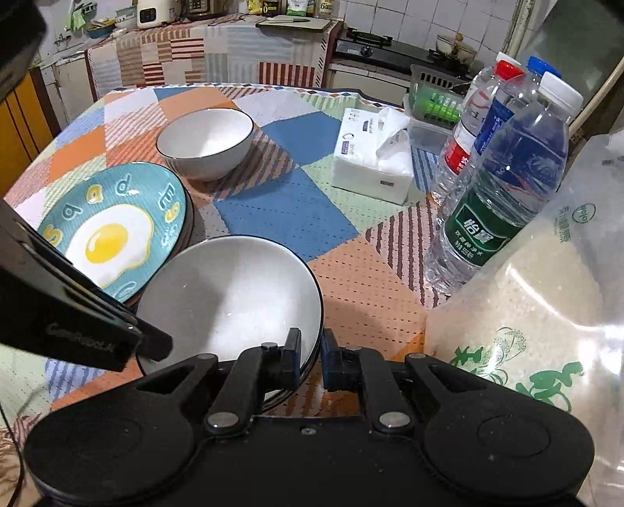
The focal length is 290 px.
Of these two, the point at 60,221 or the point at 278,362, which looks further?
the point at 60,221

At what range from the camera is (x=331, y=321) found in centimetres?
25.3

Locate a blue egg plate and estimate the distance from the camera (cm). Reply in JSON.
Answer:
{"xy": [113, 238], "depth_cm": 25.2}

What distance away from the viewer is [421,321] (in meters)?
0.26

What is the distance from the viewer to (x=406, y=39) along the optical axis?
1.13 m

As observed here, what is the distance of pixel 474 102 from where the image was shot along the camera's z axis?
24.2 centimetres

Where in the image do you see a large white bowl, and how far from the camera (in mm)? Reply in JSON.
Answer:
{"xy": [234, 296], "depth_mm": 196}

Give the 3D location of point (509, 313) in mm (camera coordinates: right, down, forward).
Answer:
(100, 21, 118)

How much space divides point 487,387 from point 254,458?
6.3 centimetres

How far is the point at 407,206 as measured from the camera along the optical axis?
1.121 ft

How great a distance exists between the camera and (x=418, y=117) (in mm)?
371

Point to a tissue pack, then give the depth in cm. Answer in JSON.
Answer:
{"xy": [371, 164], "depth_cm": 30.5}

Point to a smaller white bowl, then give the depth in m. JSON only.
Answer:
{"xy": [205, 137], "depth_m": 0.347}

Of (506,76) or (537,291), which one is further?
(506,76)

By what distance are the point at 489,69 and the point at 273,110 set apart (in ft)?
1.15

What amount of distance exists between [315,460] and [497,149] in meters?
0.22

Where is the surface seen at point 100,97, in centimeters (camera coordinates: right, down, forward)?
(-122.5, -102.3, 116.1)

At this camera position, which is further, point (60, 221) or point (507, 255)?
point (60, 221)

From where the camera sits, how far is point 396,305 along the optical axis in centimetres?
26.5

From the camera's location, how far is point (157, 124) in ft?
1.36

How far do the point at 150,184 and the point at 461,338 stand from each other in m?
0.32
